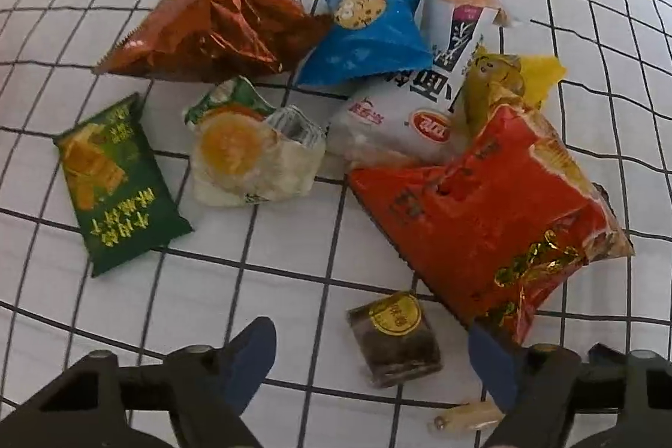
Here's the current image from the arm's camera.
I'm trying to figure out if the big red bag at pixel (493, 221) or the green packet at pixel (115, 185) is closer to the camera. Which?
the big red bag
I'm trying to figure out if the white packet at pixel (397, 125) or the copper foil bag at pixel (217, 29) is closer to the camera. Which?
the copper foil bag
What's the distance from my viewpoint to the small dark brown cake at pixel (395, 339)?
6.4 inches
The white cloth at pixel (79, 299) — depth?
6.8 inches
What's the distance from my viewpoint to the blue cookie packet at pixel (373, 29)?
7.3 inches
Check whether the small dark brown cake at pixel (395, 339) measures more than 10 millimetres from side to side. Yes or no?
yes
